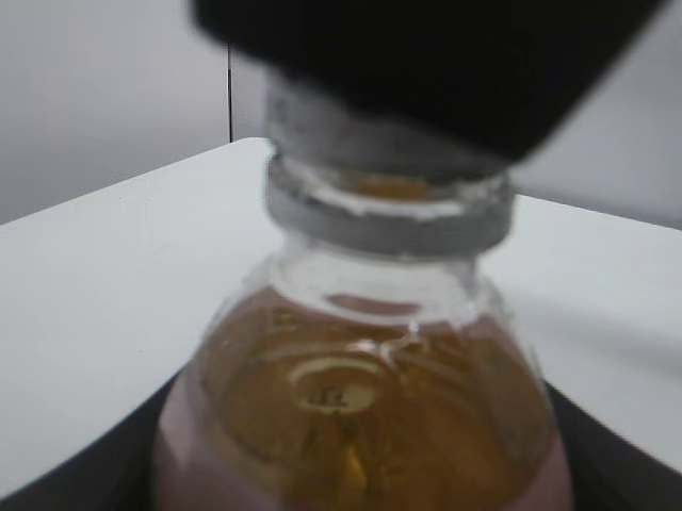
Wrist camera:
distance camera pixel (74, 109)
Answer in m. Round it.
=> Somewhere near 0.59 metres.
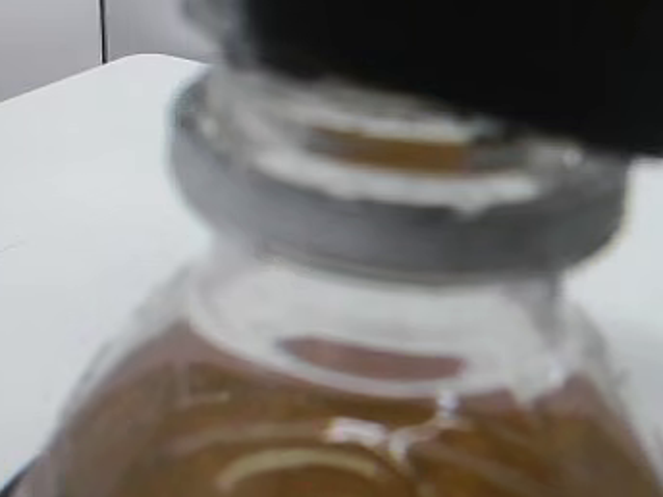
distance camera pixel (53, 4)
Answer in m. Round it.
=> Somewhere near 0.74 metres.
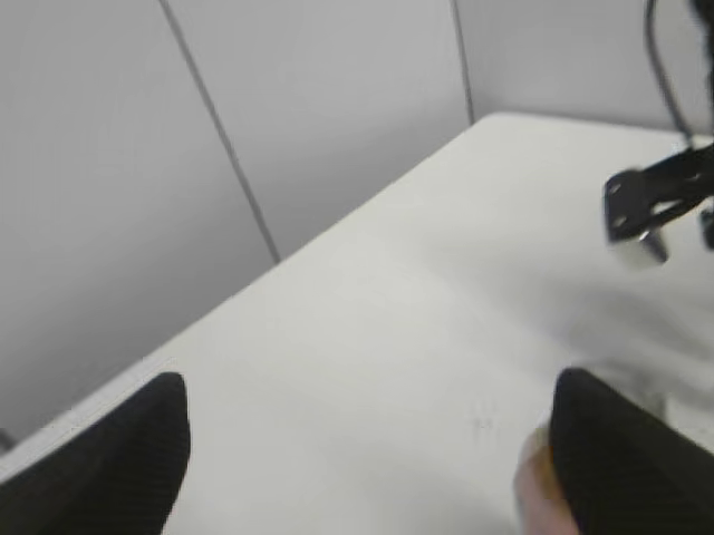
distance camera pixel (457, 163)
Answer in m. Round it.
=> Somewhere near 0.74 metres.
